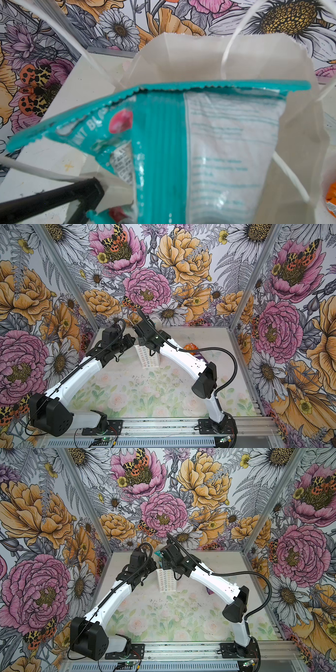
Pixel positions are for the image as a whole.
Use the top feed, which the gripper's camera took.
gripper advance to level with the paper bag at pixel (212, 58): 5 inches
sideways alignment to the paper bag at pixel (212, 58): Right 1 inch
